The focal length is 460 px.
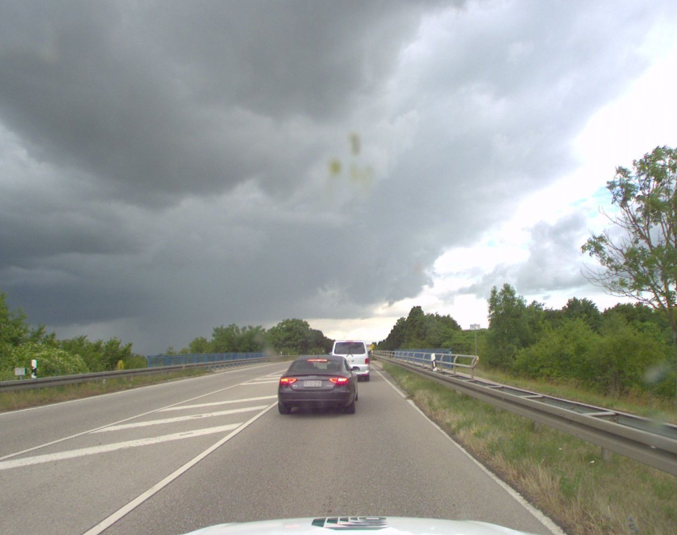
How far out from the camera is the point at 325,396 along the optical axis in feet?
31.6

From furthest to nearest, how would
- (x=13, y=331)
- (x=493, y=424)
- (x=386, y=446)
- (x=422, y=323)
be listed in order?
(x=422, y=323), (x=13, y=331), (x=493, y=424), (x=386, y=446)

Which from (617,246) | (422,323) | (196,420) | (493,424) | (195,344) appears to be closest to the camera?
(493,424)

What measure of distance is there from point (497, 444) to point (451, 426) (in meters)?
2.03

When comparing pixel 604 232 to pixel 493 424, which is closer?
pixel 493 424

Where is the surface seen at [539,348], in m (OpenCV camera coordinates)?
(8.90, 3.57, 19.77)

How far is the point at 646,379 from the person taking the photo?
42.0 ft

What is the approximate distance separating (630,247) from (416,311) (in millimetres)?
56289

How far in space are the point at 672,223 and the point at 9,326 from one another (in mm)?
23782

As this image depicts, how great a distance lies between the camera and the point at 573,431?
4.95 metres

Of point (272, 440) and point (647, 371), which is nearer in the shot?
point (272, 440)

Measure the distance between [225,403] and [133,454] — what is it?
20.5ft

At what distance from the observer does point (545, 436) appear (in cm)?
625

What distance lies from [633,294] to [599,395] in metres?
3.71

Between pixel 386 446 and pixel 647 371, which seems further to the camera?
pixel 647 371

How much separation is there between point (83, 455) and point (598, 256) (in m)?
12.8

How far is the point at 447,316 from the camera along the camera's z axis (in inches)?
3090

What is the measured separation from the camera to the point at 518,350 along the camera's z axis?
76.6 feet

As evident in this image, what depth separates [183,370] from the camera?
1001 inches

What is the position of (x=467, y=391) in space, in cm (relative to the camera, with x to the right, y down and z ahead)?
(288, 275, 983)

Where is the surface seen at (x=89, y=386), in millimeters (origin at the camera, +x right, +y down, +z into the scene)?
(-9351, 4440, 16698)

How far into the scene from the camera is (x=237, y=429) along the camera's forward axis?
331 inches

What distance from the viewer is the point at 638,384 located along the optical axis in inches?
498
